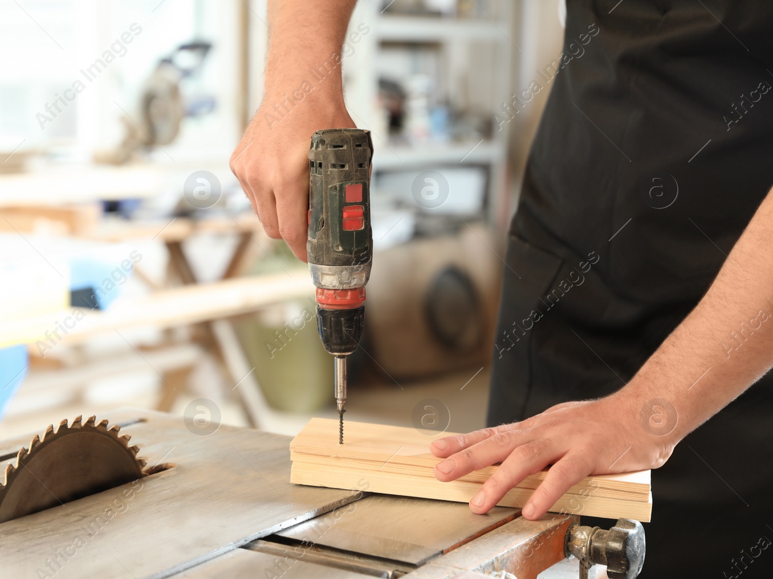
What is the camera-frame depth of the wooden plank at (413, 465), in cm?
177.4
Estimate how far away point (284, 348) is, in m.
4.694
